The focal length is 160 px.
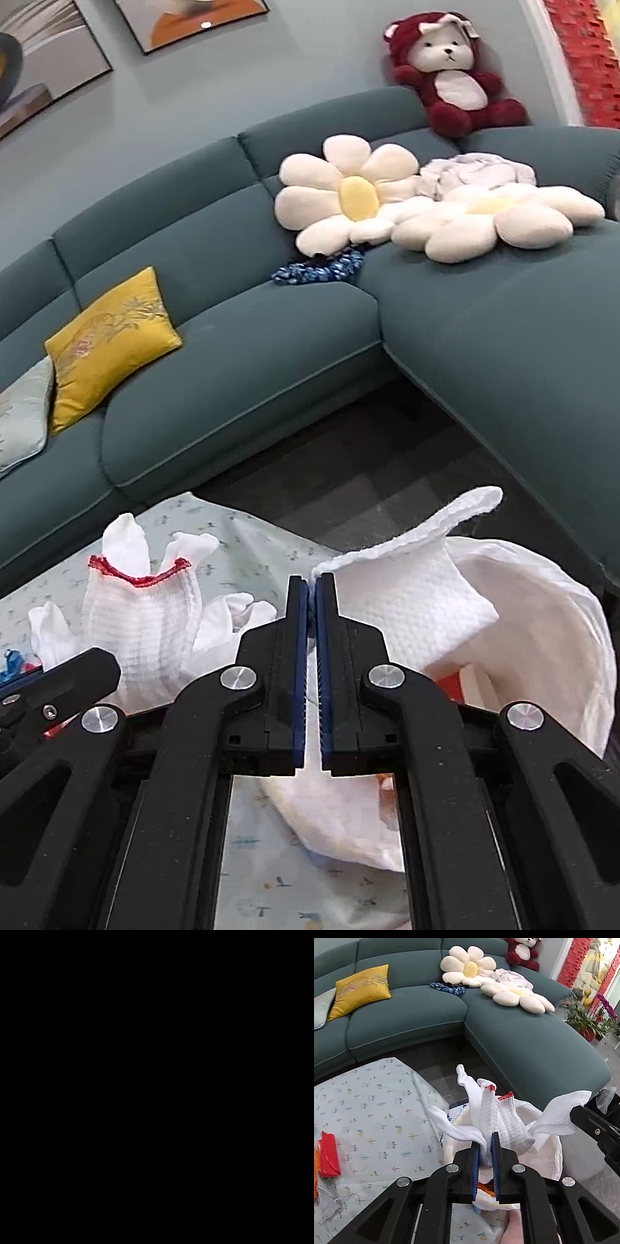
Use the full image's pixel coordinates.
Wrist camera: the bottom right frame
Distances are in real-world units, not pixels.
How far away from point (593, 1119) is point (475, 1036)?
2.513ft

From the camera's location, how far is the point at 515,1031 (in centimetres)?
69.3

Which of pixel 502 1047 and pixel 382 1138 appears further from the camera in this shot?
pixel 502 1047

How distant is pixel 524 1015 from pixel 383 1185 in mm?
939

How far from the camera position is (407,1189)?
0.064 meters

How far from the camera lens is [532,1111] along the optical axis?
0.363 m

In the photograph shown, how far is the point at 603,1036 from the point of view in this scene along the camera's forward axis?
1190 mm

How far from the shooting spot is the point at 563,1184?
0.055 metres

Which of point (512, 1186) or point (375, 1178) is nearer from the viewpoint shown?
point (512, 1186)

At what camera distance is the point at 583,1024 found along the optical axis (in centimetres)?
126.6

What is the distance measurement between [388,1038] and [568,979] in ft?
6.146

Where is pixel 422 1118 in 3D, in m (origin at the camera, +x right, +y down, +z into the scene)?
(-0.099, 0.059, 0.346)

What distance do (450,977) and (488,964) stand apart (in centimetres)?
39.3

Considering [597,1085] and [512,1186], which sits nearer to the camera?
[512,1186]

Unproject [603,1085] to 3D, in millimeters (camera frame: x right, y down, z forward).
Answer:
(798, -40, 703)

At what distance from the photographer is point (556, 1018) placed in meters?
0.902

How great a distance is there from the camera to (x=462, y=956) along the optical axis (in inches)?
38.74

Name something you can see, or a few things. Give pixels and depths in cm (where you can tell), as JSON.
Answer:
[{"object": "teal sofa", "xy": [511, 1043], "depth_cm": 65.6}, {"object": "red packet", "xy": [329, 1154]}, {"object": "white knit glove", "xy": [501, 1119], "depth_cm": 13.2}, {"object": "tissue", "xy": [561, 1116], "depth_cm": 14.4}, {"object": "floral cloth", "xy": [367, 1108], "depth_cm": 33.8}]
